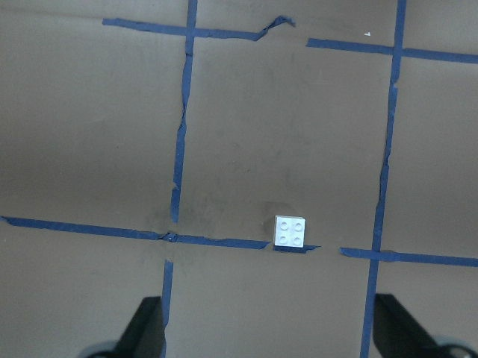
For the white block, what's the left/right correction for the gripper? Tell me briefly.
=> Something like 0.042 m to the right.
